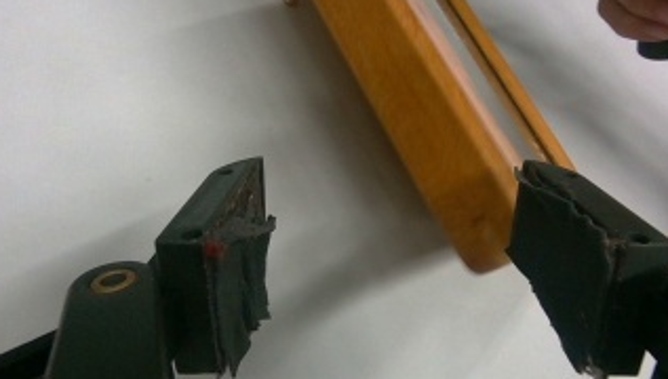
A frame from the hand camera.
camera distance: the spot at <620, 171> less than the spot at <468, 167>? Answer yes or no.
=> no
Tell me the distance from the viewpoint to the spot at <72, 3>.
=> about 0.181 metres
Is the spot at <260, 66> out past 0.3 metres from the camera? Answer yes or no.
=> no
Which is farther from the spot the photo was taken from, the spot at <245, 140> or the spot at <409, 114>?
=> the spot at <245, 140>
